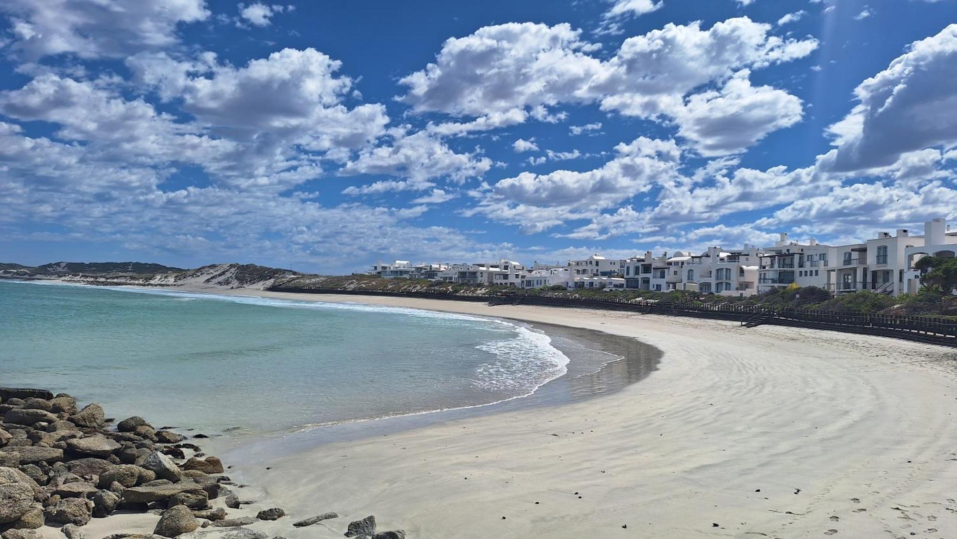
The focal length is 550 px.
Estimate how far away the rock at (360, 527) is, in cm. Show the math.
Edges: (347, 527), (376, 526)
True span ≈ 30.4 cm
Apparent span = √((376 − 347)² + (527 − 526)²) = 29 px
Distance = focal length × true span ÷ apparent span = 550 × 30.4 ÷ 29 = 576.6 cm
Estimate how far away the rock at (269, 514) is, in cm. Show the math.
Edges: (256, 514), (286, 514)
True span ≈ 34.4 cm
Apparent span = 286 − 256 = 30 px
Distance = focal length × true span ÷ apparent span = 550 × 34.4 ÷ 30 = 630.7 cm
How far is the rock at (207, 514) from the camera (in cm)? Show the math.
Edges: (194, 516), (226, 512)
True span ≈ 36.0 cm
Apparent span = √((226 − 194)² + (516 − 512)²) = 32 px
Distance = focal length × true span ÷ apparent span = 550 × 36.0 ÷ 32 = 618.8 cm
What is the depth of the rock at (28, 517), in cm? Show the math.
Edges: (11, 528), (40, 504)
True span ≈ 37.1 cm
Apparent span = √((40 − 11)² + (528 − 504)²) = 38 px
Distance = focal length × true span ÷ apparent span = 550 × 37.1 ÷ 38 = 537.0 cm
